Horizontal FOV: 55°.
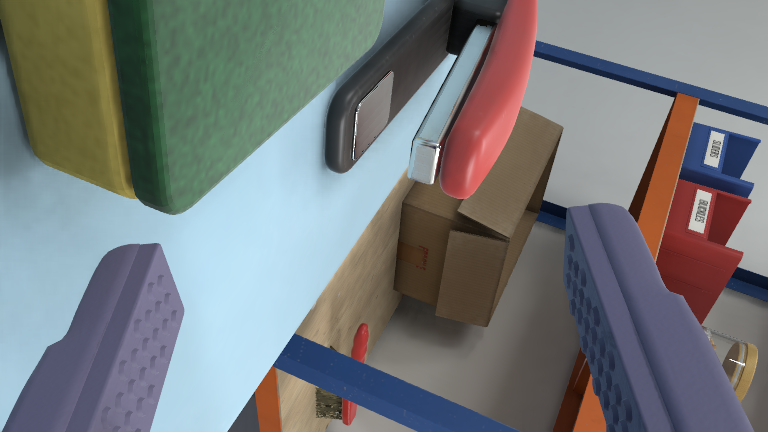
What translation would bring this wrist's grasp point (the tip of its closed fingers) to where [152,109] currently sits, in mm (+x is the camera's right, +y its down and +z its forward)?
(-34, -25, -11)

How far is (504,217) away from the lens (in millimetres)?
1278

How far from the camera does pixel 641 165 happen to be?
1.97 m

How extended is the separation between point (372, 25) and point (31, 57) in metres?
0.09

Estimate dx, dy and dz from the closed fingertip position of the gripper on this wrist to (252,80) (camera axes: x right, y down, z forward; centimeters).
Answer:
(-2.3, -3.4, 1.4)

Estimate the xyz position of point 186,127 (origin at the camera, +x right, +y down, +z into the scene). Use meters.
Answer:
(-0.034, -0.015, 0.128)

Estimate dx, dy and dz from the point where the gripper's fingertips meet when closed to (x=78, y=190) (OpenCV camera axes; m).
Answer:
(-0.062, -0.013, 0.027)

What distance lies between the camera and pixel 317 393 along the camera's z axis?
1209 millimetres

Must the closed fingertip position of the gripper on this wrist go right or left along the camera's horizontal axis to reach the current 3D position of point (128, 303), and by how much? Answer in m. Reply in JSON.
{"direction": "left", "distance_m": 0.037}

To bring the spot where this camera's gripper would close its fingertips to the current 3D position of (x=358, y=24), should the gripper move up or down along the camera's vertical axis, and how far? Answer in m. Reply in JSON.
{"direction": "up", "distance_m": 0.055}

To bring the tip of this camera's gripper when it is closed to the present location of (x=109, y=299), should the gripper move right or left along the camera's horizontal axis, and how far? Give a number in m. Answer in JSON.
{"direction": "left", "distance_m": 0.040}

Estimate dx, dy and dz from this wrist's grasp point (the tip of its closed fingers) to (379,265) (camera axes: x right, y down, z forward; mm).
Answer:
(-5, 80, 1183)

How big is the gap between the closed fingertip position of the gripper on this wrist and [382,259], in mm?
1190

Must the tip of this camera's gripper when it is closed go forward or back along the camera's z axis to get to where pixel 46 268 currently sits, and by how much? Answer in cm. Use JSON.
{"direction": "forward", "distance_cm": 2.6}

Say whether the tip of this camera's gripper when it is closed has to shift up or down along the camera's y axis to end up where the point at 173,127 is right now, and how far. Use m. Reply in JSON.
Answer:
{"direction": "up", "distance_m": 0.023}

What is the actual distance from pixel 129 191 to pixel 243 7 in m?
0.04

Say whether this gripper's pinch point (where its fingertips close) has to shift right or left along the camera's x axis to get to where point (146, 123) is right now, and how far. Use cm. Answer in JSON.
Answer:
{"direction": "left", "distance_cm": 3.6}

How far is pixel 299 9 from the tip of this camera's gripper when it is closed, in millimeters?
57

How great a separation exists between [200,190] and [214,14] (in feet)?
0.11

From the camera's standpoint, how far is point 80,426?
3.79 inches
